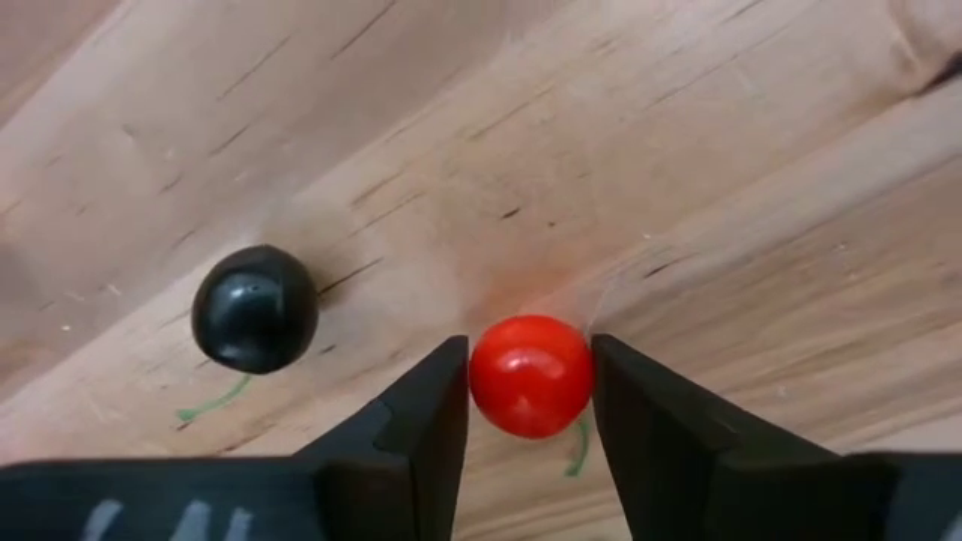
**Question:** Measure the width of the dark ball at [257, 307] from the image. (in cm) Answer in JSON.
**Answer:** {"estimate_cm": 2.3}

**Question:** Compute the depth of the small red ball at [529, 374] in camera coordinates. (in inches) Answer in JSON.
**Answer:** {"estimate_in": 3.7}

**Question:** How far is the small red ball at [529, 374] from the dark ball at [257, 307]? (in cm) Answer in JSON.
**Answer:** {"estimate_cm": 5.4}

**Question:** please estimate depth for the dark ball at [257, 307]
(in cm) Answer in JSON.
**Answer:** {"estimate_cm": 9.3}

